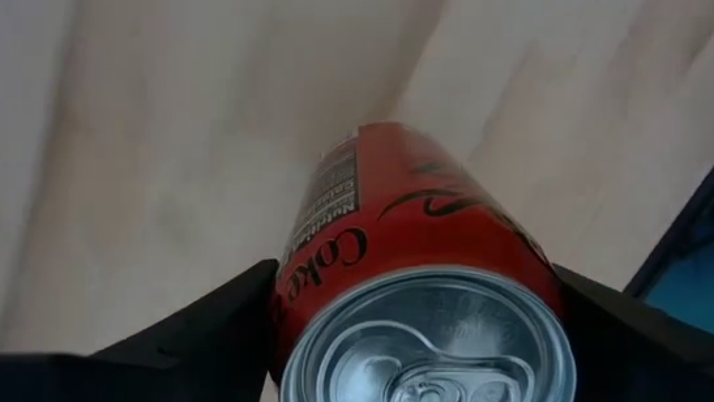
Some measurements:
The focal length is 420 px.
(1) How far away does the red cola can at (403, 235) sit from the point where this was shot?
Solution: 8 centimeters
(2) how far the red cola can at (403, 235) from the point at (188, 278)
Solution: 18 centimeters
(3) Tell me if the point at (663, 15) is beyond 10 centimeters from the camera. Return a boolean.
Solution: true
(4) The point at (580, 295) nearer to the lens than the point at (188, 278)? Return a boolean.
Solution: true
(5) dist the point at (107, 170) to the point at (663, 15)?
Solution: 29 centimeters
(6) Where along the depth axis is the point at (102, 319), counting from the camera?
Solution: 23 centimeters
(7) Of the point at (222, 273) and the point at (481, 11), which one is farther from the camera?
Solution: the point at (222, 273)
